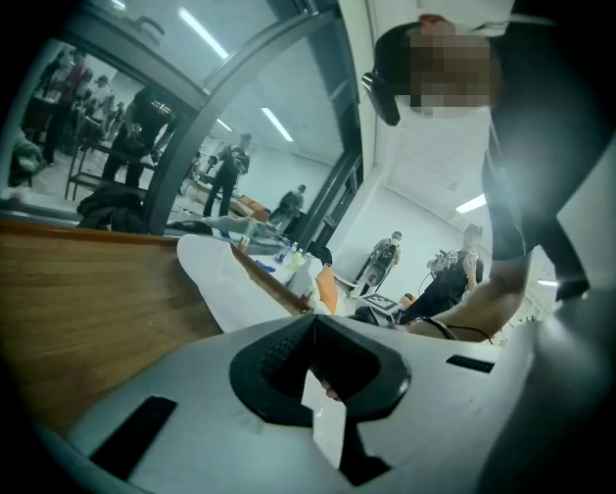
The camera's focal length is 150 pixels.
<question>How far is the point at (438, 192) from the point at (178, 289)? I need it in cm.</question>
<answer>around 388.3 centimeters</answer>
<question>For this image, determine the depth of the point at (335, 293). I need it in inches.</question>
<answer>around 55.1 inches</answer>
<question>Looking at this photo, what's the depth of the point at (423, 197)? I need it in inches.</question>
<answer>around 114.7 inches</answer>
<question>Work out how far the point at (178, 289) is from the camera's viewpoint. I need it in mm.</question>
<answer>around 167 millimeters</answer>
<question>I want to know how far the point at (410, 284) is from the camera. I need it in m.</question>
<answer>around 3.067 meters</answer>
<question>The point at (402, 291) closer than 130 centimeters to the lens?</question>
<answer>no</answer>
